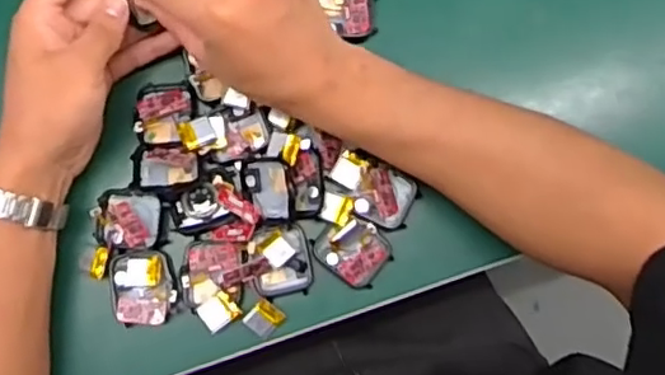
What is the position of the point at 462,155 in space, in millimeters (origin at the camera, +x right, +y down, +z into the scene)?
(74, -18, 411)

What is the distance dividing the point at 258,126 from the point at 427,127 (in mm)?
115

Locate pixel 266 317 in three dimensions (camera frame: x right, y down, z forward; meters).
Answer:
(-0.041, 0.081, 0.451)

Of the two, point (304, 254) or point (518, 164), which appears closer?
point (518, 164)

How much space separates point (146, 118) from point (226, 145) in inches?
2.09

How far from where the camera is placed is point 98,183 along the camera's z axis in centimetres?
45.6

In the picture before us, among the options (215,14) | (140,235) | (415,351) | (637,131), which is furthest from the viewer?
(415,351)

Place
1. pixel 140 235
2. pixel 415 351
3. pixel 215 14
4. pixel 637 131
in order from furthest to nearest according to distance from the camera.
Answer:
pixel 415 351 → pixel 637 131 → pixel 140 235 → pixel 215 14

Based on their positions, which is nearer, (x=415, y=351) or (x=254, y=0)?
(x=254, y=0)

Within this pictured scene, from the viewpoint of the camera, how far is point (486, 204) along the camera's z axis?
16.46 inches

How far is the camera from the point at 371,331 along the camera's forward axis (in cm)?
65.2

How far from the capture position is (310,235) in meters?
0.466

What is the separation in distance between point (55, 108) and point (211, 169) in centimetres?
10.9

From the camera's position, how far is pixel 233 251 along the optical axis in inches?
17.85

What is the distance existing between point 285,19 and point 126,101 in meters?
0.133

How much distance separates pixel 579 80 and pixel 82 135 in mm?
322

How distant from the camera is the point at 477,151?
40.8 cm

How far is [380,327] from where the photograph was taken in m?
0.651

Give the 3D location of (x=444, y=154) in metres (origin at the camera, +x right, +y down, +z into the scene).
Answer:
(0.064, -0.019, 0.414)

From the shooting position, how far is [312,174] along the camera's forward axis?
44.9cm

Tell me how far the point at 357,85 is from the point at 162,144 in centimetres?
13.3

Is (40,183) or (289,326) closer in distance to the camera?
(40,183)

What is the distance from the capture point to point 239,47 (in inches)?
15.35
